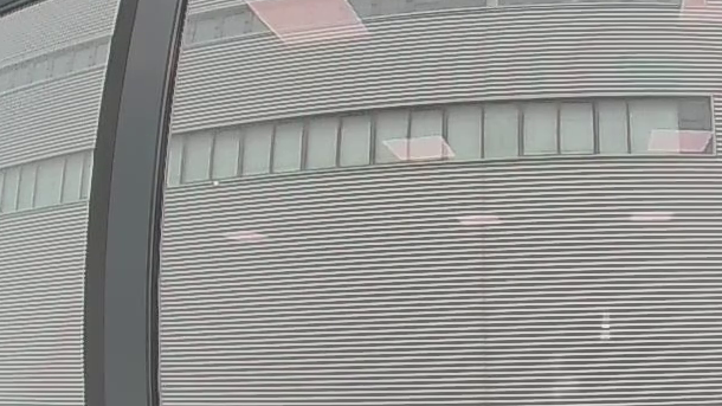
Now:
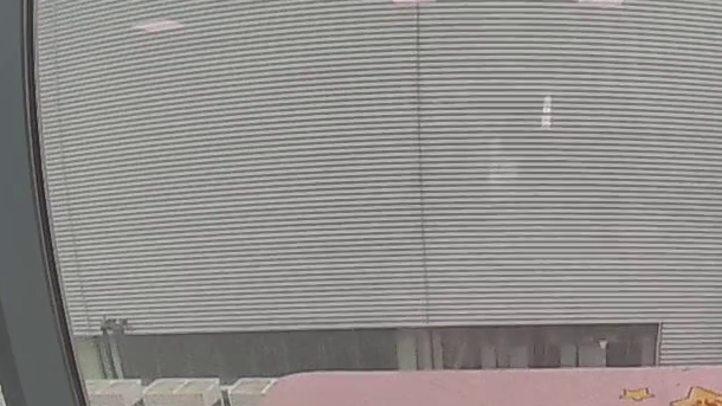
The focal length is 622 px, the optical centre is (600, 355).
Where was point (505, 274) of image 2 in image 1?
out of view
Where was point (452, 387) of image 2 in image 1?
out of view
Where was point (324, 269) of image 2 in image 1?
out of view
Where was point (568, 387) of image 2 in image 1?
out of view
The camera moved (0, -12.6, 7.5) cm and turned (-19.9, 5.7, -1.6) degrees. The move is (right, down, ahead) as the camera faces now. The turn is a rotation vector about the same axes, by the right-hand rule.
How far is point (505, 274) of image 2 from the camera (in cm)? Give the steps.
Match in image 1: out of view, so can't triangulate
Depth ≈ 110.3 cm
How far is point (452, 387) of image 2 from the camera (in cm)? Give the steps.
Match in image 1: out of view, so can't triangulate
Depth ≈ 68.5 cm
